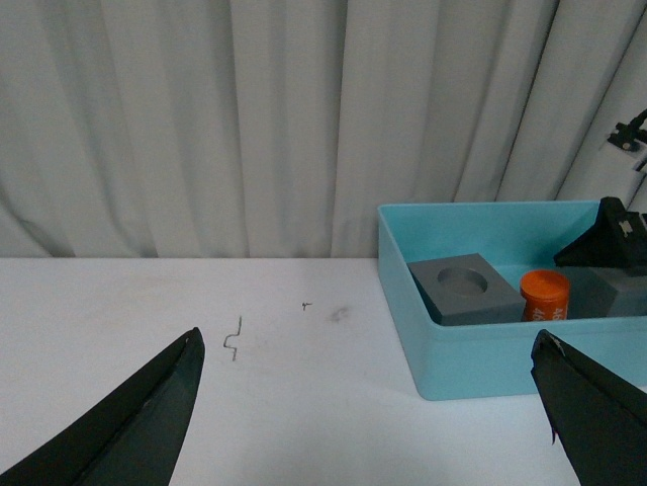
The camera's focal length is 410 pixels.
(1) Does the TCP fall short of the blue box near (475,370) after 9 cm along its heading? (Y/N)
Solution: Y
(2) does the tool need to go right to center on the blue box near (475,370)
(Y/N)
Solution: Y
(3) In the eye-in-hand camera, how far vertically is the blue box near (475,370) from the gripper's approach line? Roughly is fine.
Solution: down 21 cm
